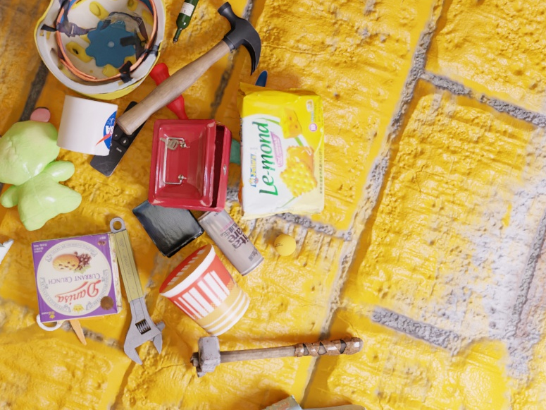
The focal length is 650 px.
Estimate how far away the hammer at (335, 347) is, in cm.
117.2
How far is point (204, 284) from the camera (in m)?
1.095
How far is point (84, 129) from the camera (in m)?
1.105
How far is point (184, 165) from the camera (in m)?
1.097
